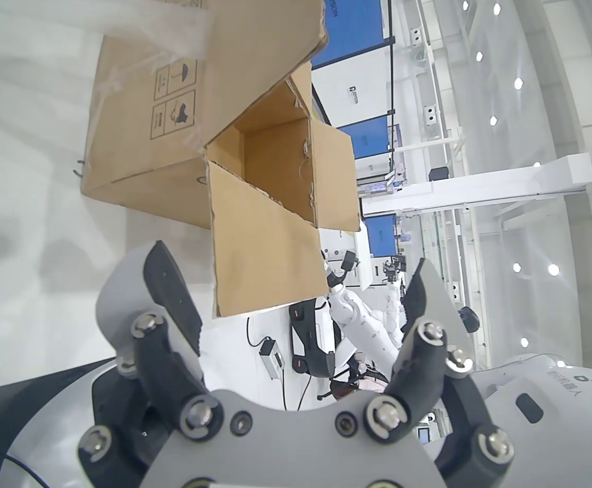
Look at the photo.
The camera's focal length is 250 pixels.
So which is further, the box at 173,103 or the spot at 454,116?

spot at 454,116

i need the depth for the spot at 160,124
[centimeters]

21.1

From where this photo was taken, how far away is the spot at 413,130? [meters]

5.650

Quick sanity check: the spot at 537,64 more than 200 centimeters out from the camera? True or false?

True.

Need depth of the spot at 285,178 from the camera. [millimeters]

503

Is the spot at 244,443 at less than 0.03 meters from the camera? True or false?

False.

